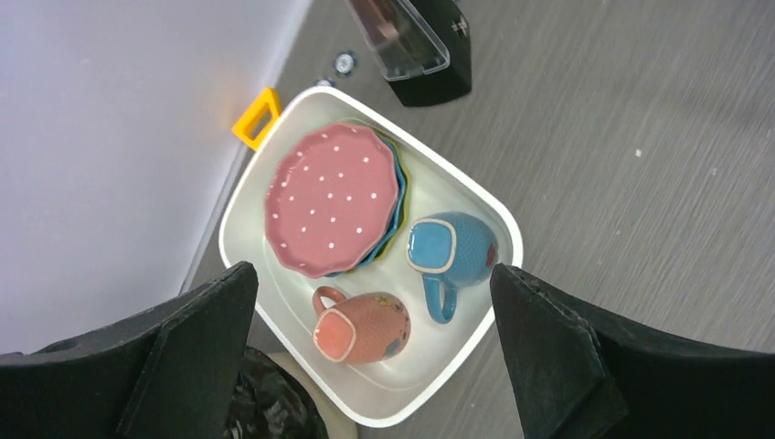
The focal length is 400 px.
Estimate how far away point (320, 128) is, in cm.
53.1
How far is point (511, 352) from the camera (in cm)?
12.6
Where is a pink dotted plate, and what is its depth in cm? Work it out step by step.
Location: (332, 196)
Edges: (302, 273), (361, 125)
Apparent span = sqrt((361 - 302)**2 + (273 - 125)**2) = 159 px
Real span ~ 19.4 cm
Distance = focal length * real span / apparent span = 400 * 19.4 / 159 = 48.8 cm
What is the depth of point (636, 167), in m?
0.388
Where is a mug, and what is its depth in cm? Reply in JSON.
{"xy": [453, 244], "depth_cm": 35.6}
